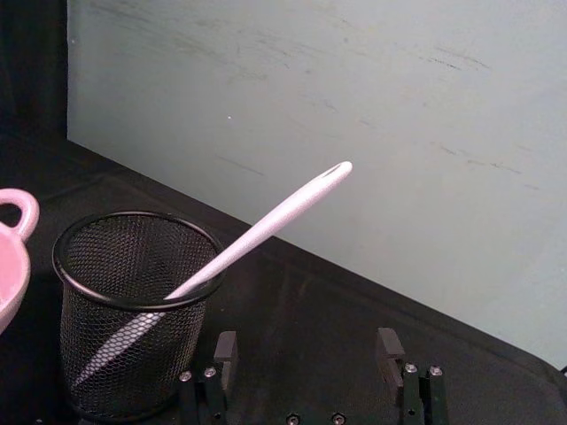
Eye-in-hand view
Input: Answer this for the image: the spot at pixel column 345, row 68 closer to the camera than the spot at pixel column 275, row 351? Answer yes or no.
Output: no
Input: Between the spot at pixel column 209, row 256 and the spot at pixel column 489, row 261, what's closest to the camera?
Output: the spot at pixel column 209, row 256
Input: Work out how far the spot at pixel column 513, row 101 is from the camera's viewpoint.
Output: 57.5cm
